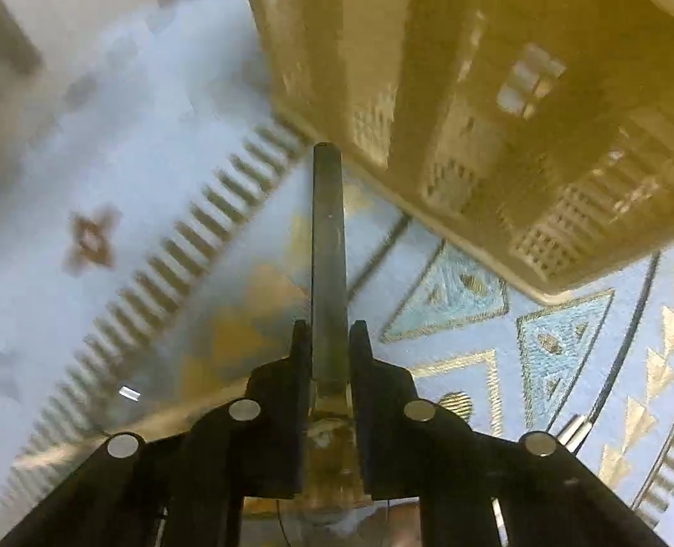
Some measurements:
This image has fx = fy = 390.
> From the camera's viewpoint, is the light blue patterned mat at (461, 286) closer in than the yellow basket at (493, 82)?
No
> I need to know: is pixel (133, 330) nearer the camera than pixel (565, 103) is?
No
> Could you check if pixel (333, 415) is closer to the camera than 22 cm?
Yes
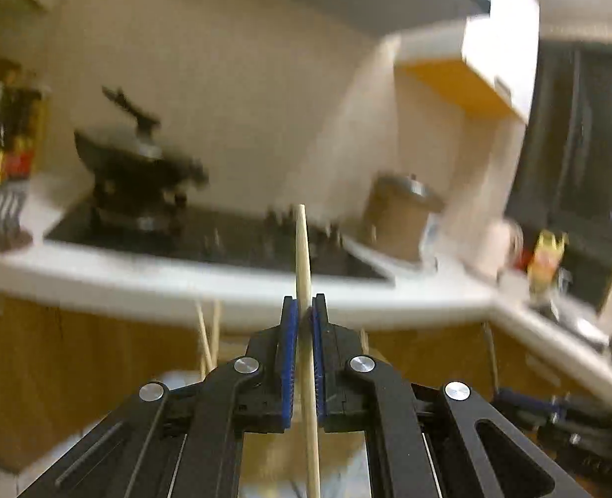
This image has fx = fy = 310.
> From the camera's viewpoint, is pixel (354, 156) closer in than pixel (145, 82)?
No
> I need to know: is pixel (150, 281) nearer the camera than pixel (524, 274) is?
Yes
> Could you check if pixel (342, 17) is closer to the camera than 40 cm?
No
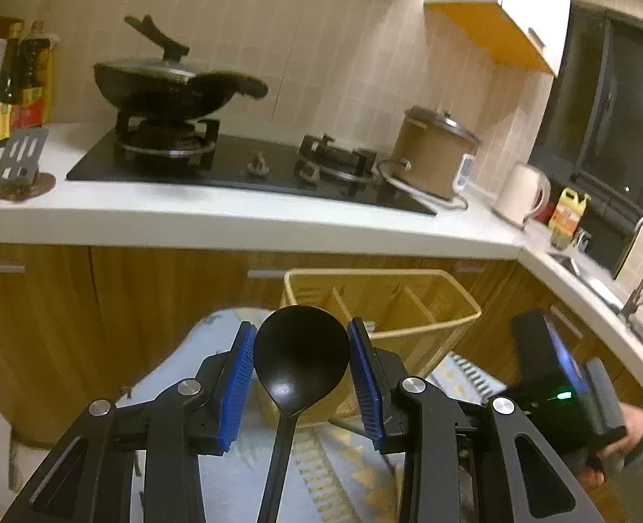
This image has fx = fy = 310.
> From the camera's viewpoint, is the white counter at (204, 218) closer in than the yellow slotted utensil basket at (368, 274)?
No
> I need to know: is the brown cooker at (432, 154) nearer the camera than pixel (405, 245) is?
No
> Could you check if the black spoon at (301, 362) is closer to the camera than 6 cm?
No
